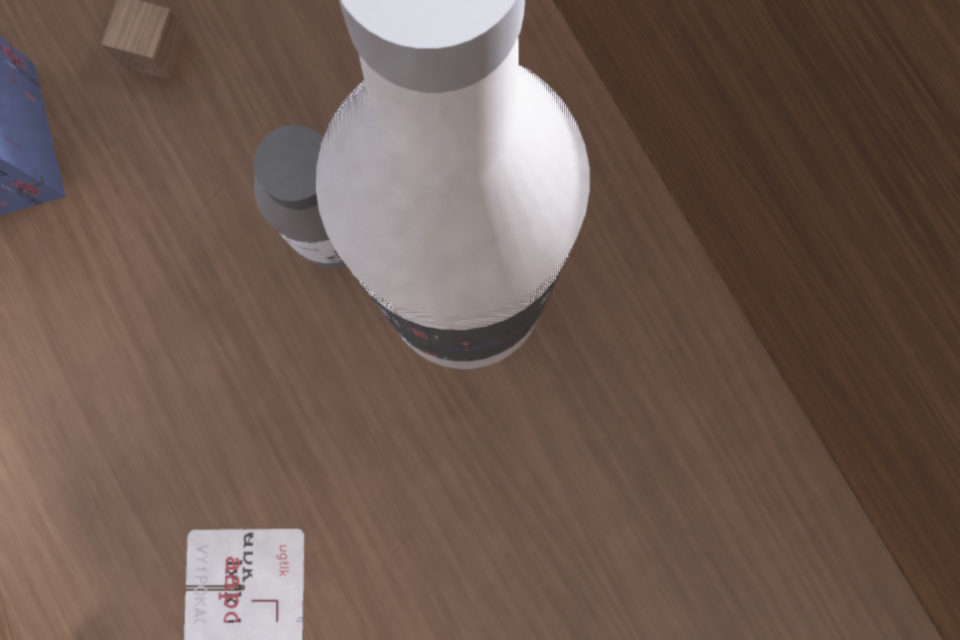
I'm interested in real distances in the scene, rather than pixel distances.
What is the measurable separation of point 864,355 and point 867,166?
0.128 meters

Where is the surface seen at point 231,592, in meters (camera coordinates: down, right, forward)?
(0.126, -0.115, 0.412)

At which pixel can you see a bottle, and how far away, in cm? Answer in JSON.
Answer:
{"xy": [451, 177], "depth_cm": 19.3}

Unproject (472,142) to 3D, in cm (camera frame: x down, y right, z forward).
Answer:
(-3.5, -0.1, 17.6)

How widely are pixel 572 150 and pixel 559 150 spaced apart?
0.012 m

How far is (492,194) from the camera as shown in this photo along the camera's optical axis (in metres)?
0.203

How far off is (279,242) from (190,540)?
0.146m

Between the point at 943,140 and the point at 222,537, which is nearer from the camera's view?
the point at 943,140

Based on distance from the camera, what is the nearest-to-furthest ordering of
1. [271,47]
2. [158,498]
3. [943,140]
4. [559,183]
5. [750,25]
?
[559,183] → [943,140] → [750,25] → [158,498] → [271,47]

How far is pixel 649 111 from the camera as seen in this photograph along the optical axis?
55.7 centimetres

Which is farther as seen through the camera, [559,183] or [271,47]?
[271,47]

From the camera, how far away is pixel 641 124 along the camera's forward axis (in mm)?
582

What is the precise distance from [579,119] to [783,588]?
24.3 centimetres

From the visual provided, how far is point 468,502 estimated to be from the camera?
41.8 centimetres

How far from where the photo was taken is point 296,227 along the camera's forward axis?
36.2cm

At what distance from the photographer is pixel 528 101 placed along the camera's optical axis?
20.6cm

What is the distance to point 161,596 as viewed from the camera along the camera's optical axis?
1.354 ft

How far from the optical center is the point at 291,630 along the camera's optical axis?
41.0 centimetres
